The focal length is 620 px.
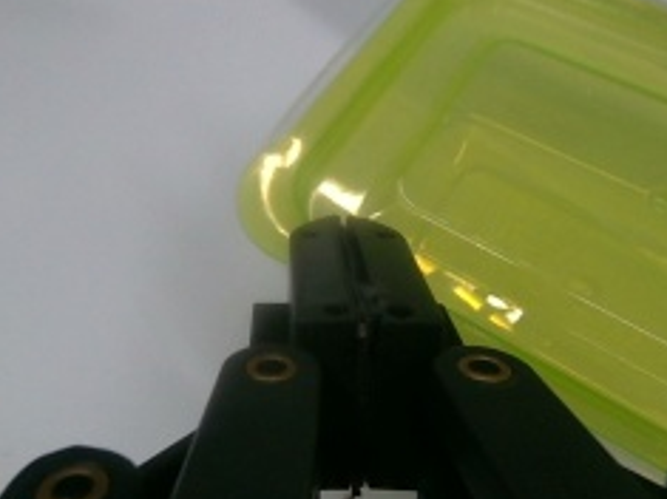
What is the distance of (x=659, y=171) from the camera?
0.192 m

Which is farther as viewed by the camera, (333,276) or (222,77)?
(222,77)

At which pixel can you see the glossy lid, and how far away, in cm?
(617, 188), 18.8 cm

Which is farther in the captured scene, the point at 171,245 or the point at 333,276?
the point at 171,245

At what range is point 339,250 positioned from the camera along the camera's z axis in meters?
0.100

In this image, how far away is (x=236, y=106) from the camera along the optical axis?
0.206 metres

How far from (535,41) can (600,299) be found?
3.72 inches

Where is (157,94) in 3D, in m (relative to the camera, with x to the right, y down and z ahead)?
(-0.061, -0.053, 0.206)

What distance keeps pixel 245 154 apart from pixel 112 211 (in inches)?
1.79

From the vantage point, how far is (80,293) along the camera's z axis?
16.9 centimetres

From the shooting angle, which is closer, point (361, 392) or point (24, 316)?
point (361, 392)

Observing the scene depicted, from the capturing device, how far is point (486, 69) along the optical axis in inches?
8.17

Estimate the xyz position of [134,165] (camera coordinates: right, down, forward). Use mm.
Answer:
(-64, -27, 192)

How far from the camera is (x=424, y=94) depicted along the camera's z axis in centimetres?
20.0

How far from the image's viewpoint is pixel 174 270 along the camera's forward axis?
0.175 metres

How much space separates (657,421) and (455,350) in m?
0.097

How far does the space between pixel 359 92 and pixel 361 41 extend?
0.108 feet

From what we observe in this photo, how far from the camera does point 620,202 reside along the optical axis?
0.186 metres
